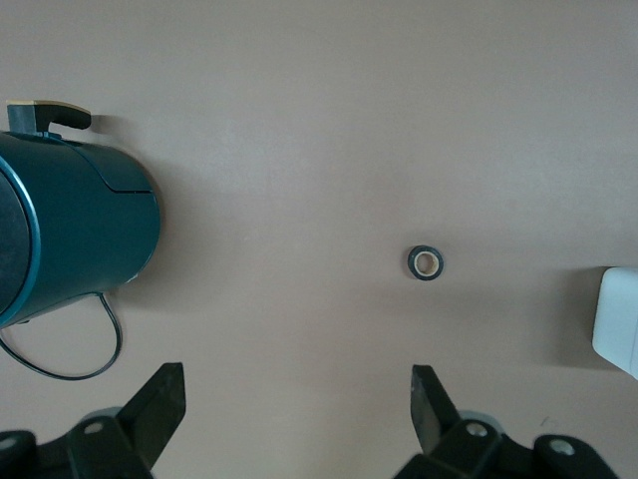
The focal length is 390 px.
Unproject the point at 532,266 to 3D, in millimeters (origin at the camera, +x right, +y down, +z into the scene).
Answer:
(330, 36, 601)

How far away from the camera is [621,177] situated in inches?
22.80

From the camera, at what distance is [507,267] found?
603 mm

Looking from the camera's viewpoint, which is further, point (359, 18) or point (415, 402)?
point (359, 18)

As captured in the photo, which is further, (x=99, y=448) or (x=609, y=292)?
(x=609, y=292)

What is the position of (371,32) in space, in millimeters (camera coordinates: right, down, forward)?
(73, -313, 568)

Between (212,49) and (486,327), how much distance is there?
60.7cm

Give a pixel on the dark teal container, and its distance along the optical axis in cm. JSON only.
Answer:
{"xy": [71, 236], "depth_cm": 41.1}

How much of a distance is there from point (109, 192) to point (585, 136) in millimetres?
680

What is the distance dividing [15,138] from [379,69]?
0.468 meters

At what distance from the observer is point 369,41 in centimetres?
57.0

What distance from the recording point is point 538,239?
23.44 inches

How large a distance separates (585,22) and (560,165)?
0.665ft

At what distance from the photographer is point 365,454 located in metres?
0.651

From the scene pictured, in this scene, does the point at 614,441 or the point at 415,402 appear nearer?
the point at 415,402

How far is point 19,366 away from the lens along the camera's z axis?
65.8cm

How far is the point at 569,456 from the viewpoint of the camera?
92 millimetres

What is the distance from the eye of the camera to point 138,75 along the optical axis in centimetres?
59.1
